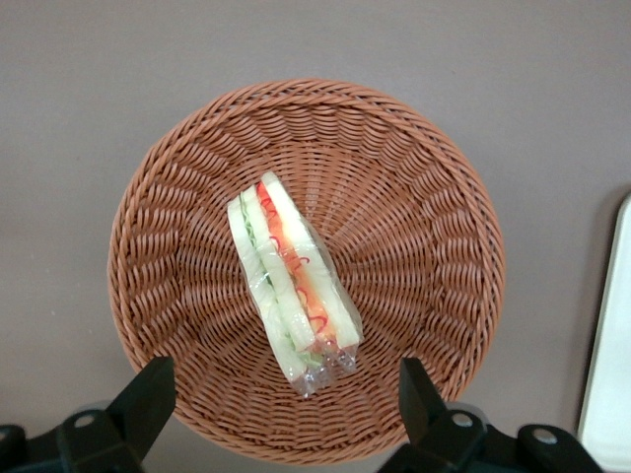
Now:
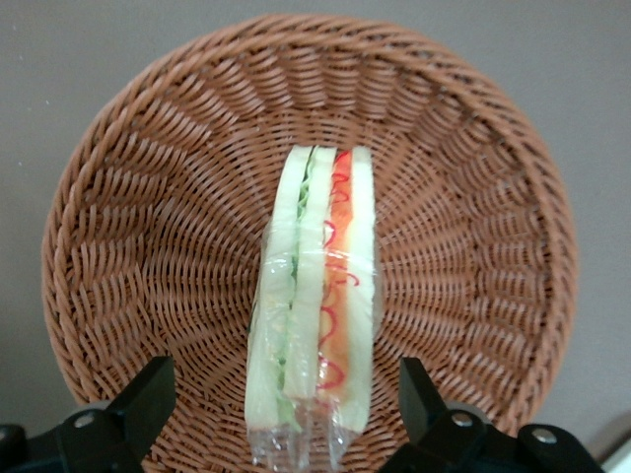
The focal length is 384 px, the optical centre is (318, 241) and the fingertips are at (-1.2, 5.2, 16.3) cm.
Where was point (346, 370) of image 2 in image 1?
[326, 314]
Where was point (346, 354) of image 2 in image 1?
[322, 305]
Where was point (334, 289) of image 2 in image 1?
[296, 273]
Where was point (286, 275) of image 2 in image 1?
[264, 285]
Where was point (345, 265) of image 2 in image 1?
[295, 254]
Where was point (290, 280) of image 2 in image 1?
[268, 286]
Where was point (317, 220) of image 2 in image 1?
[265, 239]
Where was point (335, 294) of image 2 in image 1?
[298, 276]
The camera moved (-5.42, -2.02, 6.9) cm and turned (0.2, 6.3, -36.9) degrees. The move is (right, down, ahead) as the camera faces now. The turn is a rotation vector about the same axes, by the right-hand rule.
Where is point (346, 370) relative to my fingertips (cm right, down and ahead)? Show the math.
In image 1: (326, 314)
Lens distortion: small
Without the rotation = (326, 314) rotated by (-0.2, -6.3, 36.9) degrees = (240, 293)
Shift in x = 240 - 346 = -106 px
Pixels from centre = 240 - 318 = -78 px
Depth = (focal length · move right - pixels from centre · move ahead) / shift = (384 · (-5.42) - (-78) · 6.9) / (-106) = (-2081.28 - (-538.2)) / (-106) = -1543.08 / (-106) = 14.6 cm
Right of the camera = (x - centre x) · depth / focal length = (346 - 318) · 14.6 / 384 = 1.1 cm
Down from the camera = (y - centre y) · depth / focal length = (370 - 241) · 14.6 / 384 = 4.9 cm
Offset = (right, down, depth) - fingertips = (1.1, 4.9, 14.6) - (-1.2, 5.2, 16.3) = (2.3, -0.3, -1.7) cm
Between the fingers? maybe
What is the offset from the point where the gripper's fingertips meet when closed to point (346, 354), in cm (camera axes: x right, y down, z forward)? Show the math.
In image 1: (322, 305)
Lens distortion: small
Without the rotation = (322, 305) rotated by (-0.2, -6.3, 36.9) degrees = (242, 283)
Shift in x = 242 - 346 = -104 px
Pixels from centre = 242 - 318 = -76 px
Depth = (focal length · move right - pixels from centre · move ahead) / shift = (384 · (-5.42) - (-76) · 6.9) / (-104) = (-2081.28 - (-524.4)) / (-104) = -1556.88 / (-104) = 15.0 cm
Right of the camera = (x - centre x) · depth / focal length = (346 - 318) · 15.0 / 384 = 1.1 cm
Down from the camera = (y - centre y) · depth / focal length = (354 - 241) · 15.0 / 384 = 4.4 cm
Offset = (right, down, depth) - fingertips = (1.1, 4.4, 15.0) - (-1.2, 5.2, 16.3) = (2.3, -0.8, -1.3) cm
Between the fingers? maybe
